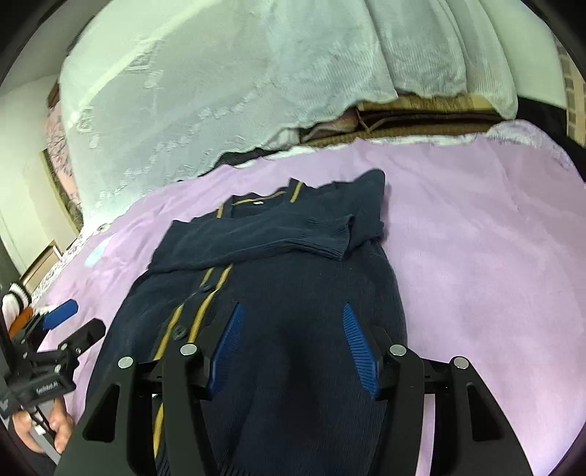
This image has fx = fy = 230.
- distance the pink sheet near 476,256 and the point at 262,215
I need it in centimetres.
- 26.8 cm.
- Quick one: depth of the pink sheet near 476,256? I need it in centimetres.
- 15.6 cm.
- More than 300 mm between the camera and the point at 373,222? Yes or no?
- No.
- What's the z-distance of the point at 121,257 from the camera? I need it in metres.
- 0.367 m.
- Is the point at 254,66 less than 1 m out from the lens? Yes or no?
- Yes.
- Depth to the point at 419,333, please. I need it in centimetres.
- 12.8 cm.
